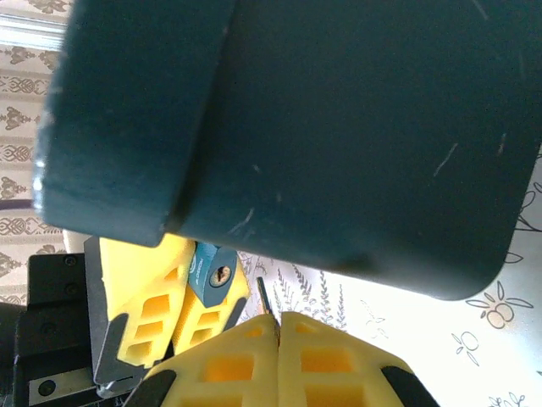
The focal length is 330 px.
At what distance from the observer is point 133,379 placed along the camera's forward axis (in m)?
0.134

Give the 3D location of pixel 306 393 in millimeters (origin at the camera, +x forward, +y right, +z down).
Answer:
(57, 6, 33)

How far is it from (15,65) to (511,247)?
0.869m

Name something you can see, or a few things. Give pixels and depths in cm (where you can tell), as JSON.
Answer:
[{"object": "padlock", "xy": [212, 275], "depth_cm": 10.8}, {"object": "key", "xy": [264, 294]}]

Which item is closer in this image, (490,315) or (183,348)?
(490,315)

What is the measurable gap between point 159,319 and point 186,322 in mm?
13

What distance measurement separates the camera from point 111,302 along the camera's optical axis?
111 millimetres

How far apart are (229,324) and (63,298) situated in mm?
77

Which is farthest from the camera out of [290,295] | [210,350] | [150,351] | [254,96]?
[290,295]

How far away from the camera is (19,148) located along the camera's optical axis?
0.639m

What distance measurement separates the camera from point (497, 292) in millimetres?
94

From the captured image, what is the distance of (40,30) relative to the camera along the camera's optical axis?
2.166ft

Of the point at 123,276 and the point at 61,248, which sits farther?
the point at 61,248

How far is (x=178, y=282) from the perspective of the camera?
4.54 inches

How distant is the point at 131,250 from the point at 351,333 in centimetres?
11.3

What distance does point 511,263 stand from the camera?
0.295 ft

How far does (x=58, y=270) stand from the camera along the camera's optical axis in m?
0.154

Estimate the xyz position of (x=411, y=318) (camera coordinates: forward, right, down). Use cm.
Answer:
(12.6, 5.3, 4.4)
